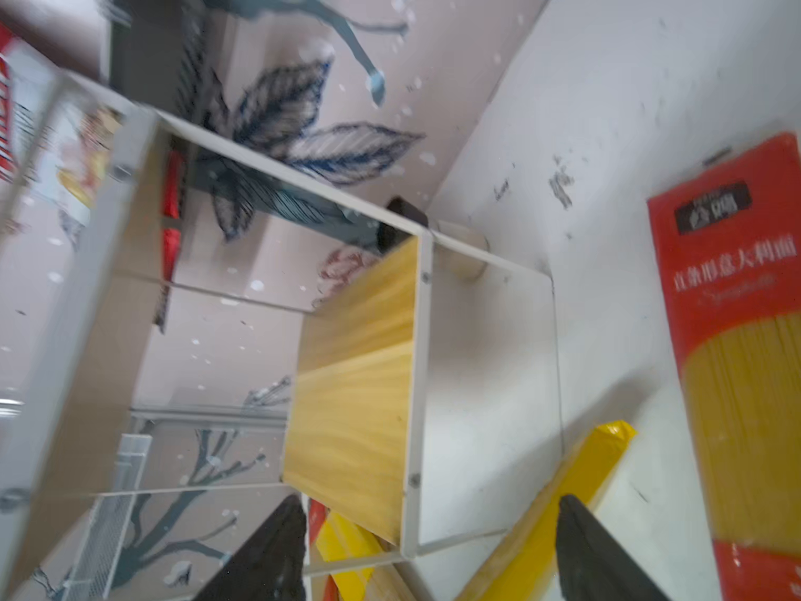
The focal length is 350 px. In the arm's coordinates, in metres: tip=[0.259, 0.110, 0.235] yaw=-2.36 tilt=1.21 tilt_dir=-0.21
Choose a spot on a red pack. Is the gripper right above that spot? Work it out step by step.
Red pack: at (780, 382)
Spot straight below the gripper: (723, 494)
Error right in the image ≈ 0.044 m
Error up in the image ≈ 0.051 m
Image right, in the arm's axes = (cos(yaw), sin(yaw)) = (cos(-2.36), sin(-2.36)) = (-0.710, -0.704)
Image up, in the arm's axes = (-sin(yaw), cos(yaw)) = (0.704, -0.710)
Move = error right · image right + error up · image up = 0.044 · (-0.710, -0.704) + 0.051 · (0.704, -0.710) = (0.005, -0.067) m
Goal = tip + move = (0.259, 0.110) + (0.005, -0.067) = (0.264, 0.043) m
Distance to move = √(0.005² + (-0.067)²) = 0.067 m
Lined up (within 0.02 m)? 0.067 ≥ 0.02, so no
